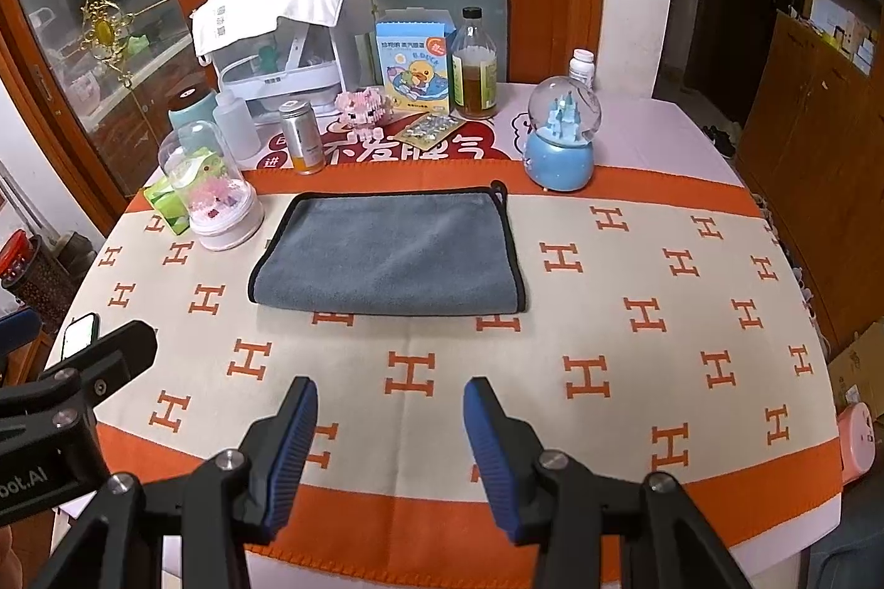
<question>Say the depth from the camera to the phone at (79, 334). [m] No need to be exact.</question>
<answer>0.43 m</answer>
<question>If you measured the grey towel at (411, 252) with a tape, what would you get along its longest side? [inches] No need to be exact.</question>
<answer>12 in</answer>
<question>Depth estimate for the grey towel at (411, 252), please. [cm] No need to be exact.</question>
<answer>43 cm</answer>
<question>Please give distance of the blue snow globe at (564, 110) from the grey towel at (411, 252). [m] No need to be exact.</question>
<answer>0.27 m</answer>
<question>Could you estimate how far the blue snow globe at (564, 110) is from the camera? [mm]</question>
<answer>417 mm</answer>
